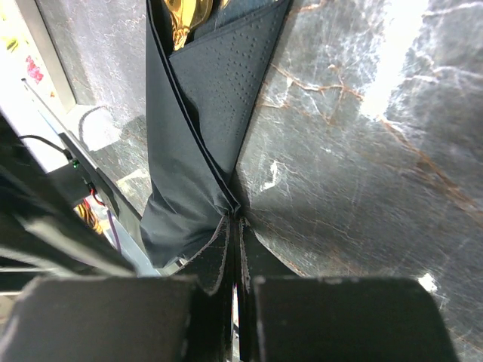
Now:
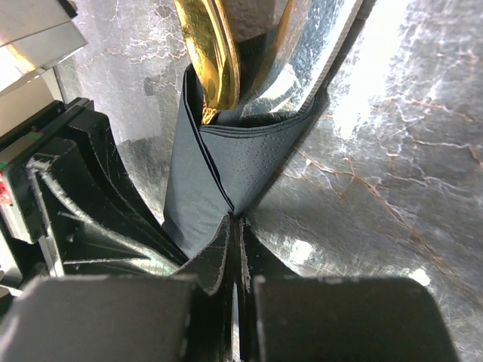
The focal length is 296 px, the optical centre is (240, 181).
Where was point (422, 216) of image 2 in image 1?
[432, 131]
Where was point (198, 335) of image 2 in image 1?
on the gripper
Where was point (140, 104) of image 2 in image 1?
[122, 52]
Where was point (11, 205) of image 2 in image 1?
out of view
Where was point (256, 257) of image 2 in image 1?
on the gripper
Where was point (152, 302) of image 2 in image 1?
on the gripper
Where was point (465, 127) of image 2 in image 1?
out of view
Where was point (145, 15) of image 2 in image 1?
out of view
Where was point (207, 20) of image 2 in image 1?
out of view
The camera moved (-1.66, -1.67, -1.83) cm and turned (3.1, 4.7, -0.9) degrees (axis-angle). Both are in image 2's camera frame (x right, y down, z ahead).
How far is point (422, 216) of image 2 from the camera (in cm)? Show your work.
In image 1: (432, 131)
Lens distortion: small
Corrected for the turn = (432, 131) rotated by (-3.1, -4.7, 0.9) degrees = (399, 152)
Parallax in y = 152 - 216 = -64 px
Pixels from centre = 152 - 181 = -29 px
Depth = (focal length * move down - pixels from centre * move ahead) / parallax = (296 * (-1.67) - (-29) * (-1.83)) / (-64) = (-494.32 - 53.07) / (-64) = -547.39 / (-64) = 8.6 cm
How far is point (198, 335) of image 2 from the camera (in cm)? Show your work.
In image 1: it moves with the camera, so can't triangulate
Depth ~ 4.2 cm
